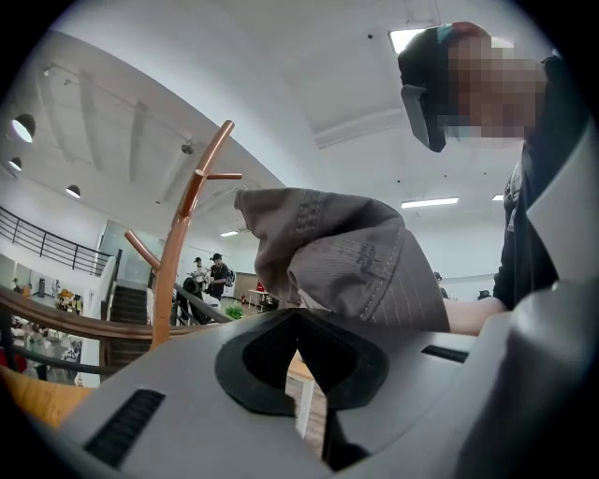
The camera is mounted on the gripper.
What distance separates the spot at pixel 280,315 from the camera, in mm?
91mm
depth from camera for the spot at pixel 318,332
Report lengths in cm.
7.7cm
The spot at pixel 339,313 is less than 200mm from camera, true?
Yes
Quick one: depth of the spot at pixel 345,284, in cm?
8.1cm
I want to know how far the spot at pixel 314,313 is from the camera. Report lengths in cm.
9.4cm
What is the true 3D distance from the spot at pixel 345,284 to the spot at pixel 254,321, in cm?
6.3cm
